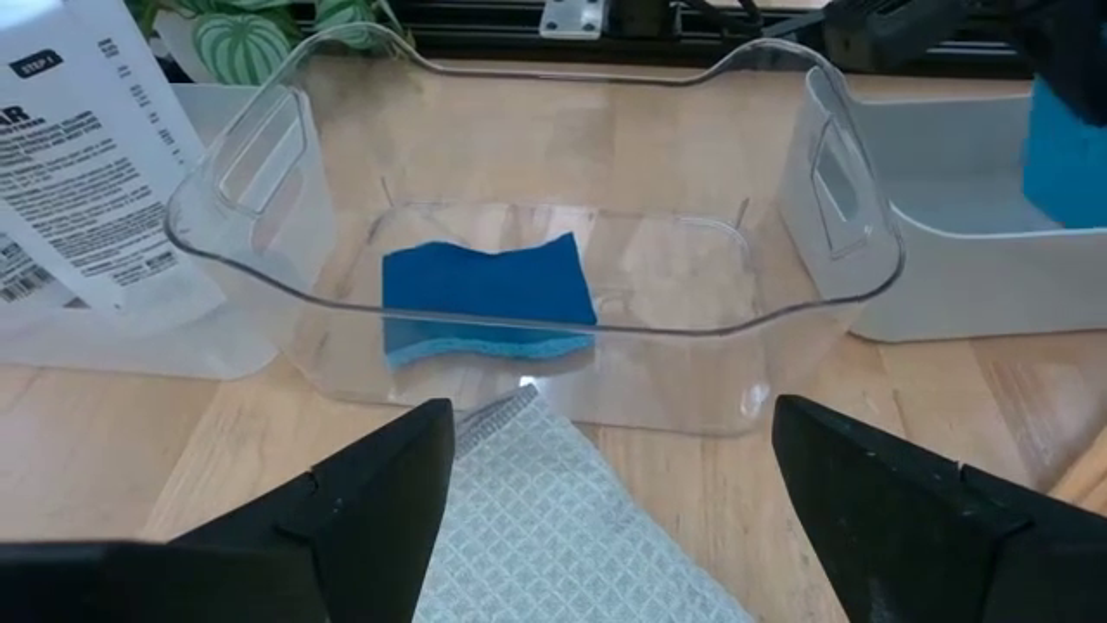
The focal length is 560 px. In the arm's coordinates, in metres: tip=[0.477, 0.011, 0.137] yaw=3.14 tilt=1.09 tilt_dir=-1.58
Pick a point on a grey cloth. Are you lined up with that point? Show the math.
Grey cloth: at (554, 526)
Going straight down, the gripper lands at: (588, 595)
Gap right in the picture ≈ -0.012 m
Gap up in the picture ≈ 0.024 m
Picture right, in the arm's axes = (cos(yaw), sin(yaw)) = (cos(3.14), sin(3.14)) = (-1.000, 0.002)
Picture up, in the arm's axes = (-sin(yaw), cos(yaw)) = (-0.002, -1.000)
Move = gap right × picture right + gap up × picture up = -0.012 × (-1.000, 0.002) + 0.024 × (-0.002, -1.000) = (0.012, -0.024) m
New position = tip + move = (0.477, 0.011) + (0.012, -0.024) = (0.489, -0.013) m
Distance to move = √(0.012² + (-0.024)²) = 0.027 m
Lined up (within 0.02 m)? 0.027 ≥ 0.02, so no
